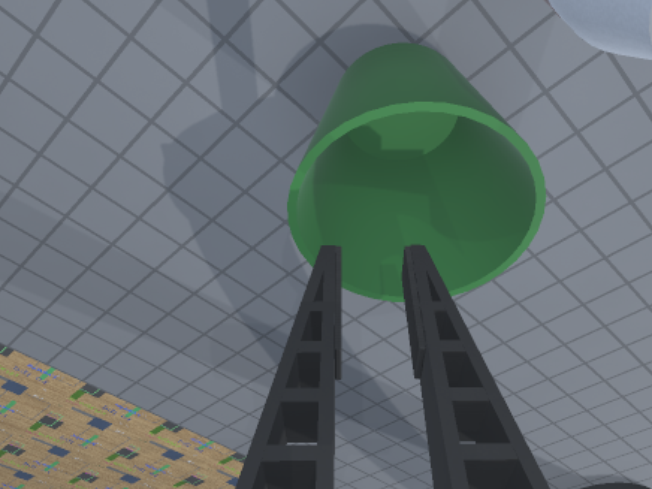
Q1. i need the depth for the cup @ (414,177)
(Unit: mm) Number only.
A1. 226

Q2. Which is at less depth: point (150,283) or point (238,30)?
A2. point (238,30)

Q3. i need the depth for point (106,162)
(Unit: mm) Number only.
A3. 249

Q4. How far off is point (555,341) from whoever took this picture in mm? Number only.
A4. 327

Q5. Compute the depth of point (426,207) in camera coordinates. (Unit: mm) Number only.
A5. 213

